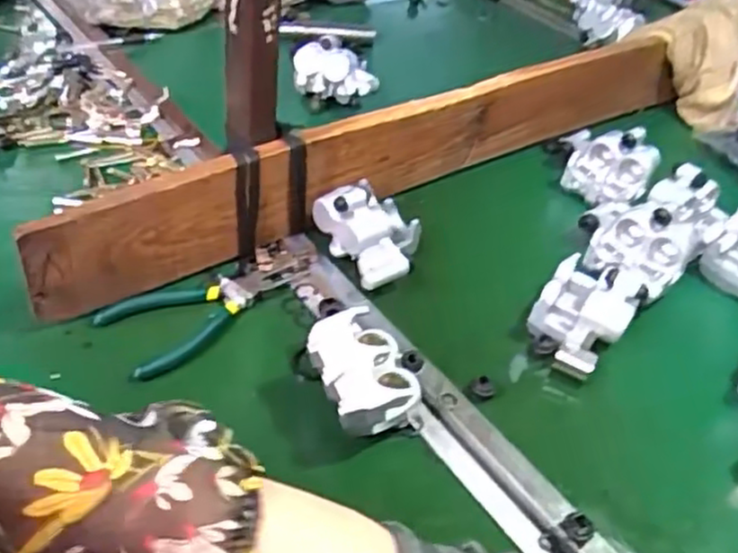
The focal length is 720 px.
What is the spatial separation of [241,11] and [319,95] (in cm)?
30.2

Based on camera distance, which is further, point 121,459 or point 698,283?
point 698,283

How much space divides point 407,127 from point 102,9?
1.580 ft

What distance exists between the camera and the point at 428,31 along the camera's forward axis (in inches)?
41.85

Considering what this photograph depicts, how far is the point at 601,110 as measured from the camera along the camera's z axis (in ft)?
2.714

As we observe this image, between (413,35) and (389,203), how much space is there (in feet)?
1.738

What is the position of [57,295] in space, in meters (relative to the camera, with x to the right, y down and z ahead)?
(-0.218, 0.014, 0.495)

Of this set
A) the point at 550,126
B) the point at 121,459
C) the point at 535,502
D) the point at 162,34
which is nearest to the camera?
the point at 121,459

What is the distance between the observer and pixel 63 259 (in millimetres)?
483

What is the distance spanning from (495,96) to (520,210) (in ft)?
0.423

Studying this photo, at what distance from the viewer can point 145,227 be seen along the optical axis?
512 mm

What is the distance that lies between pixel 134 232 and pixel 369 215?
0.185m

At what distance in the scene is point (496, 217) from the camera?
744 millimetres

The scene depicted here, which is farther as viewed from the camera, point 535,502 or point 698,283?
point 698,283

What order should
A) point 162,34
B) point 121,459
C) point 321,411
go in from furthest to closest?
1. point 162,34
2. point 321,411
3. point 121,459

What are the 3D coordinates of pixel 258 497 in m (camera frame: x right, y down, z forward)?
(-0.044, 0.088, 0.283)

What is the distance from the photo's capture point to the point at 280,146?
558 millimetres

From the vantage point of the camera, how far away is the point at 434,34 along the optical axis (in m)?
1.057

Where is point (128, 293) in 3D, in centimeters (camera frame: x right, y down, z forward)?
(-18.2, 1.3, 53.5)

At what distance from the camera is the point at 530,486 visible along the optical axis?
1.525ft

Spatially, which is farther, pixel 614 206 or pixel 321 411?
pixel 614 206

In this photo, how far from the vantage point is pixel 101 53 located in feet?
2.738

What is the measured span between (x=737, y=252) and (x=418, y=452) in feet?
1.233
